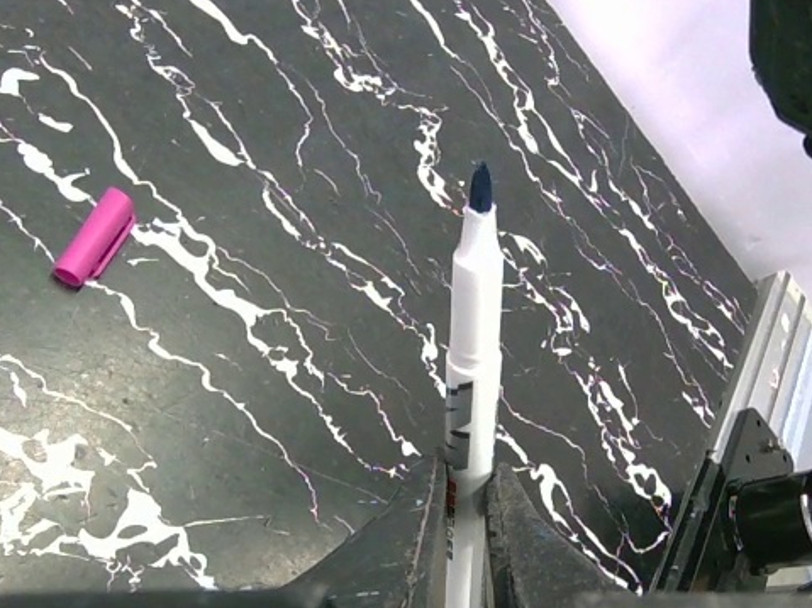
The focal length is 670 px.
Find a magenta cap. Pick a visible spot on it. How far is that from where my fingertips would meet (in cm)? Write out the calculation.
Where the fingertips would meet: pixel (466, 480), depth ≈ 14.9 cm
Magenta cap: pixel (94, 236), depth ≈ 25.0 cm
Forward = object depth - fingertip depth = 25.0 - 14.9 = 10.1 cm
Right of the fingertips ≈ -14.2 cm
Down from the fingertips ≈ -7.9 cm
Straight-line distance = √(forward² + right² + down²) = √(10.1² + (-14.2)² + (-7.9)²) = 19.1 cm
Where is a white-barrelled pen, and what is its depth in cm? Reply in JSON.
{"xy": [473, 349], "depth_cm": 11.6}
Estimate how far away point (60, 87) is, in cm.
26.9
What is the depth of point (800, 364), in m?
0.613
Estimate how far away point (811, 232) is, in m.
0.601
